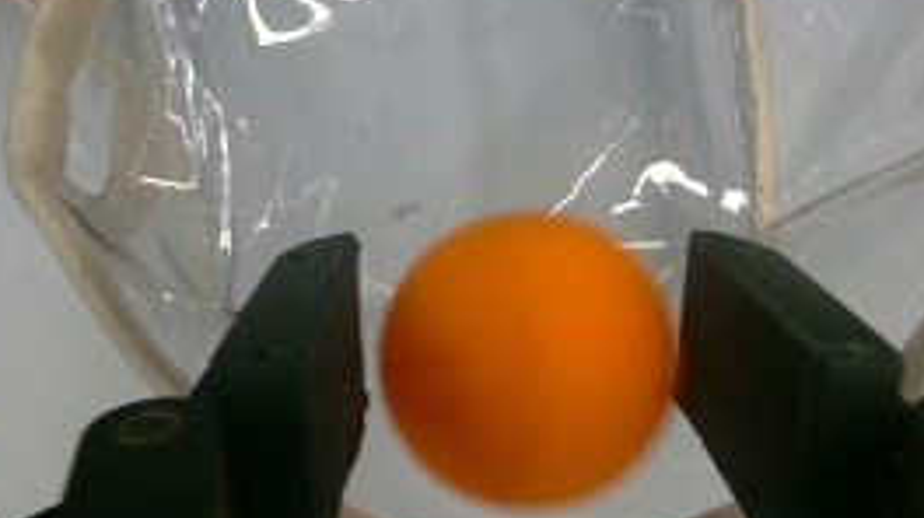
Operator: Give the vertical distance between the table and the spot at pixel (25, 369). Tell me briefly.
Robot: It's 0.0 centimeters up.
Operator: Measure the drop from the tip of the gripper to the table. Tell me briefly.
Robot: The tips are 20.1 centimeters up.
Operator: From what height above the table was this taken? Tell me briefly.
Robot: The camera is at 31.3 centimeters.
